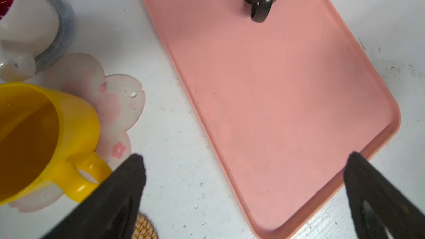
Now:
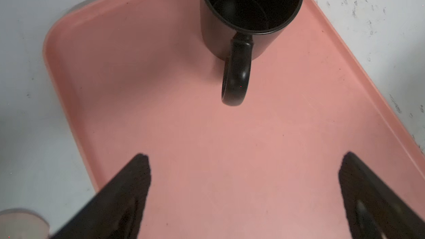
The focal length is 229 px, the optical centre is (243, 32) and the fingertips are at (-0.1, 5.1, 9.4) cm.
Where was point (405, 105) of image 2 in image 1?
[368, 45]
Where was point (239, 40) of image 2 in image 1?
out of view
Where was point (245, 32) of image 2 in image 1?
out of view
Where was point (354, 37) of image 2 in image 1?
out of view
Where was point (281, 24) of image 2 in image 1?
out of view
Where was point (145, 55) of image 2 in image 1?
out of view
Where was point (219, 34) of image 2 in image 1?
out of view
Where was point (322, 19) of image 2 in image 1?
out of view
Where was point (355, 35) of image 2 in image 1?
out of view
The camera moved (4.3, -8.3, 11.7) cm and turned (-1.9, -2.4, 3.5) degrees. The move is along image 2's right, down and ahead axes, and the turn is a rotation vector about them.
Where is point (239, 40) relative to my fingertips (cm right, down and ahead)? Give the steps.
Same point in image 1: out of view, so can't triangulate
Depth ≈ 17.0 cm
Right of the camera = (x - centre x) · depth / focal length = (239 - 243) · 17.0 / 229 = -0.3 cm
Down from the camera = (y - centre y) · depth / focal length = (40 - 32) · 17.0 / 229 = 0.6 cm
Offset = (right, down, depth) - fingertips = (-0.3, 0.6, 17.0) - (-0.1, 5.1, 9.4) = (-0.2, -4.5, 7.6) cm
Is that point where the fingertips would close? no
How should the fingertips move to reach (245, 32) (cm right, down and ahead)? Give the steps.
Same point in image 1: out of view, so can't triangulate
Depth ≈ 15.7 cm
Right of the camera = (x - centre x) · depth / focal length = (245 - 243) · 15.7 / 229 = 0.1 cm
Down from the camera = (y - centre y) · depth / focal length = (32 - 32) · 15.7 / 229 = 0.0 cm
Offset = (right, down, depth) - fingertips = (0.1, 0.0, 15.7) - (-0.1, 5.1, 9.4) = (0.2, -5.1, 6.3) cm
Is that point where the fingertips would close? no
